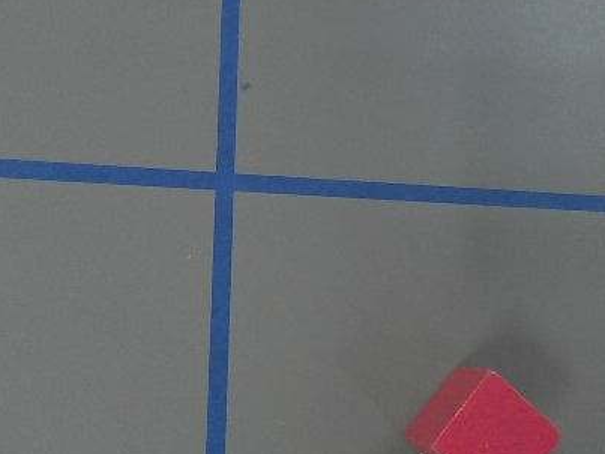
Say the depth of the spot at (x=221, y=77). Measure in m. 0.399
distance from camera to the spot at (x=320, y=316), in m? 0.383
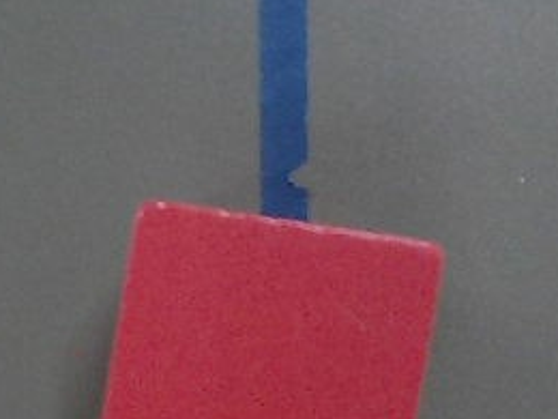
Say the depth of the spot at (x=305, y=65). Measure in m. 0.211
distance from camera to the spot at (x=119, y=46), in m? 0.209
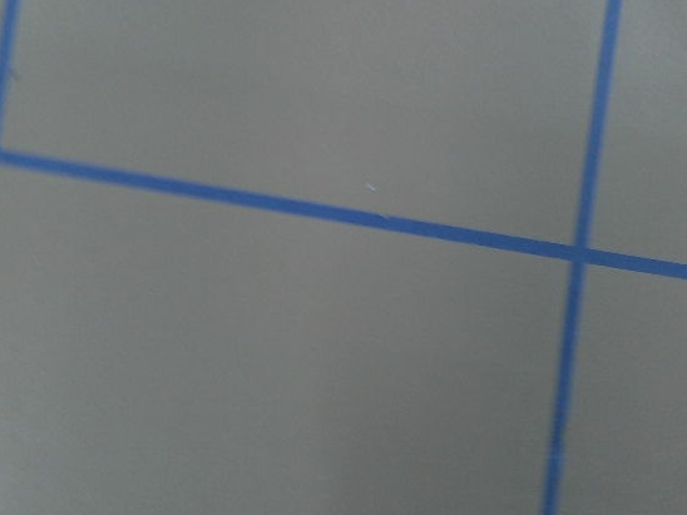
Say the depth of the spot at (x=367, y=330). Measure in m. 0.396
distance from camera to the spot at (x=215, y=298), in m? 0.393
